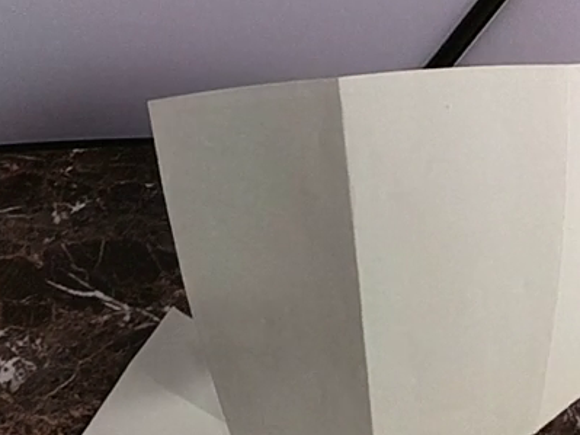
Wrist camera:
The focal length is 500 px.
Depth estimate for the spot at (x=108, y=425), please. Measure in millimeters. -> 335 mm
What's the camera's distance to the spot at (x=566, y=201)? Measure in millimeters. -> 188 mm
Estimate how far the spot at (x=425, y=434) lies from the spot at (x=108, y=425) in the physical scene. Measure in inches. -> 9.6 in
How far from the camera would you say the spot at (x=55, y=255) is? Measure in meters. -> 0.420 m
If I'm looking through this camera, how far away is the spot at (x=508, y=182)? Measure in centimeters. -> 18.1 cm
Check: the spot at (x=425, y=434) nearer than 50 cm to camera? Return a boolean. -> True
